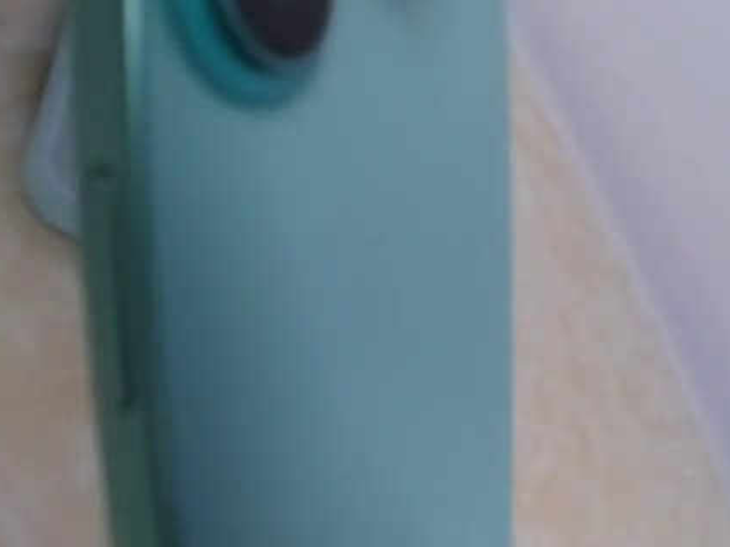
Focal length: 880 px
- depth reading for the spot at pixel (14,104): 22 centimetres
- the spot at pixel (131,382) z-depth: 6 centimetres
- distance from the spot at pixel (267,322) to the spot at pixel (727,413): 52 centimetres
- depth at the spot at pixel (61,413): 20 centimetres
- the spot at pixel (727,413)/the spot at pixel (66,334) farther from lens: the spot at pixel (727,413)
